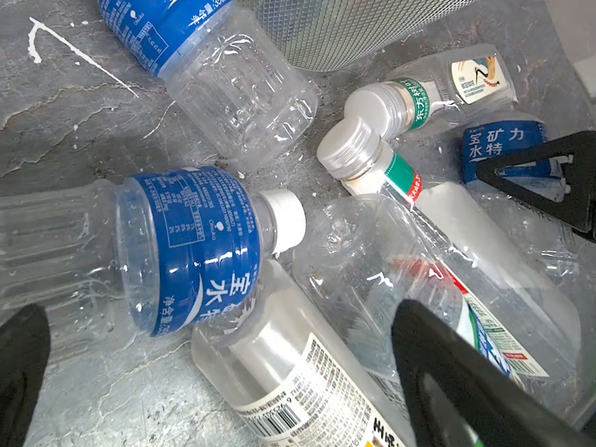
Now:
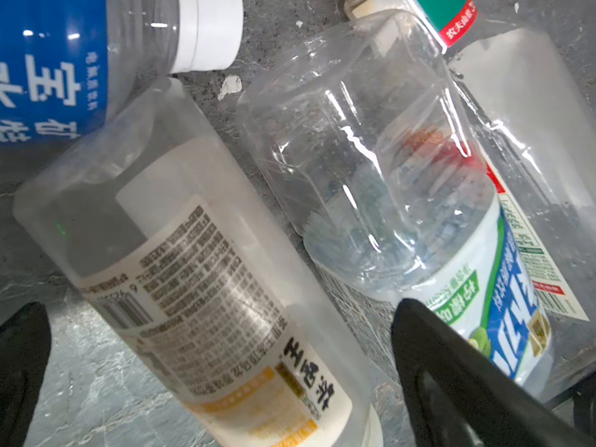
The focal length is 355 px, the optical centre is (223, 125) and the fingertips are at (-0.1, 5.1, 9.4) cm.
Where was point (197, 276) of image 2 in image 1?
[321, 384]
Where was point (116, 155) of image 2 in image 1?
[260, 316]
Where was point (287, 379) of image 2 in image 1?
out of view
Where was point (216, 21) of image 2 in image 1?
[292, 223]
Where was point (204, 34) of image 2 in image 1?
[287, 231]
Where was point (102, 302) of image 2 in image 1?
[266, 416]
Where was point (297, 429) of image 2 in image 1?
out of view
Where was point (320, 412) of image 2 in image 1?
out of view
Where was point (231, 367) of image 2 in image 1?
[348, 445]
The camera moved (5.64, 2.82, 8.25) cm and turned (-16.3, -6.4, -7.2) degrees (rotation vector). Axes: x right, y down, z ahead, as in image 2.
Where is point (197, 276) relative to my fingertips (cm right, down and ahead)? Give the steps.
In image 1: (321, 384)
Lens distortion: small
Without the rotation = (321, 384) rotated by (16.3, 6.4, 7.2) degrees = (323, 269)
Parallax in x = 323 − 197 = 126 px
Pixels from centre = 323 − 223 = 100 px
Depth = (focal length × move right − pixels from centre × move ahead) / parallax = (355 × 5.64 − 100 × 8.25) / 126 = (2002.2 − 825) / 126 = 1177.2 / 126 = 9.3 cm
Right of the camera ≈ -0.7 cm
Down from the camera ≈ 3.7 cm
From the fingertips = (right, down, depth) − fingertips = (-0.7, 3.7, 9.3) − (-0.1, 5.1, 9.4) = (-0.6, -1.4, -0.1) cm
Between the fingers? maybe
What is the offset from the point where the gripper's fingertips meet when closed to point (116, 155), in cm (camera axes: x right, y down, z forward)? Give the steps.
In image 1: (260, 316)
Lens distortion: small
Without the rotation = (260, 316) rotated by (16.3, 6.4, 7.2) degrees = (279, 207)
Parallax in x = 279 − 116 = 163 px
Pixels from centre = 279 − 223 = 56 px
Depth = (focal length × move right − pixels from centre × move ahead) / parallax = (355 × 5.64 − 56 × 8.25) / 163 = (2002.2 − 462) / 163 = 1540.2 / 163 = 9.4 cm
Right of the camera = (x − centre x) × depth / focal length = (116 − 223) × 9.4 / 355 = -2.8 cm
Down from the camera = (y − centre y) × depth / focal length = (155 − 125) × 9.4 / 355 = 0.8 cm
From the fingertips = (right, down, depth) − fingertips = (-2.8, 0.8, 9.4) − (-0.1, 5.1, 9.4) = (-2.7, -4.3, 0.0) cm
Between the fingers? no
